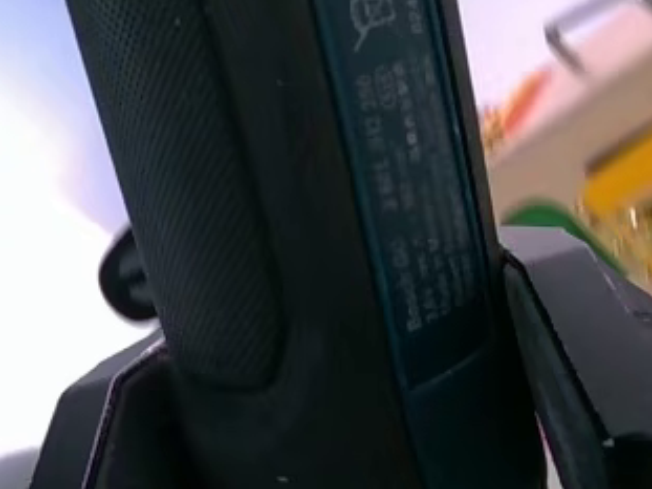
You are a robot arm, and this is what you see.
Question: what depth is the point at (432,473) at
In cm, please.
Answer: About 7.2 centimeters.

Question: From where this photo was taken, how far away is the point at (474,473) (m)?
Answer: About 0.075 meters.

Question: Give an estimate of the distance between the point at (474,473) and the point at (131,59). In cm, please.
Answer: About 4.7 centimeters.

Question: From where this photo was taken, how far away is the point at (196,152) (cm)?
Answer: About 6.3 centimeters.

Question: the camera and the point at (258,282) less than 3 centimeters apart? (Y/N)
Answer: N.

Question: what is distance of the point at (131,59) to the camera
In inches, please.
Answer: About 2.5 inches.

